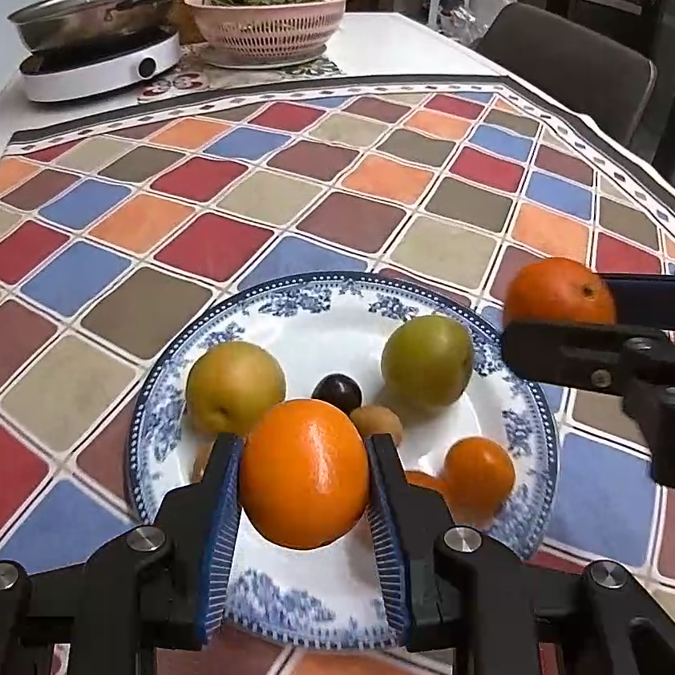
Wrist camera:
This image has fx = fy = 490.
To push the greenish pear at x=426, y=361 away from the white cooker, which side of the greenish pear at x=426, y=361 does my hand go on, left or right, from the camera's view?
left
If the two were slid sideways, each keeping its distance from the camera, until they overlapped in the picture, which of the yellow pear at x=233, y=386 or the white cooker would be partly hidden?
the white cooker
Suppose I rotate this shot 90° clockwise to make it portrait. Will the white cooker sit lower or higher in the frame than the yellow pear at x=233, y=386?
higher
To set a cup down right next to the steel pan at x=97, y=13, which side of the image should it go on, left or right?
left
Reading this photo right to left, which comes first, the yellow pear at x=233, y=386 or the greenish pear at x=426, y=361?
the greenish pear
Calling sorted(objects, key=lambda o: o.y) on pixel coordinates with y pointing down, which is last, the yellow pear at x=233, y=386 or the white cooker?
the yellow pear
